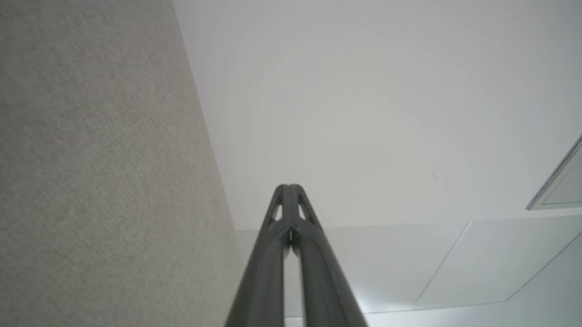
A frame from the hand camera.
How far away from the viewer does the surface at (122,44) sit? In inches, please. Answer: 8.0 inches
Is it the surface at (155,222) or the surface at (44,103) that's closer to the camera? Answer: the surface at (44,103)
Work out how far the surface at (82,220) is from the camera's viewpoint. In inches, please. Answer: 6.0 inches
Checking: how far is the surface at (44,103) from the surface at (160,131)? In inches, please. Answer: 4.9 inches
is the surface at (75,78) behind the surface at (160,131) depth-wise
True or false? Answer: false
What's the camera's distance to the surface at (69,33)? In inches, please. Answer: 5.8 inches
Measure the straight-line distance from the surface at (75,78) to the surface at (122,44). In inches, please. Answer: 2.8 inches
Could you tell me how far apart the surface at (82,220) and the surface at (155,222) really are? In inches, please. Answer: 3.3 inches
